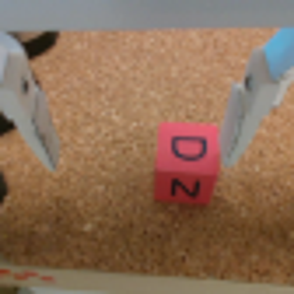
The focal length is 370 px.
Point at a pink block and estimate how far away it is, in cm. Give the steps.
Position in the image: (187, 166)
Endpoints: (187, 124), (187, 201)
Size in the image = 201 - 124 = 77 px
Actual size ≈ 4.5 cm
Depth = focal length × actual size / size in the image = 370 × 4.5 / 77 = 21.6 cm
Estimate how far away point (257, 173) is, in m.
0.24
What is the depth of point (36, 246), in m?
0.21
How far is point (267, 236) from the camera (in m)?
0.21
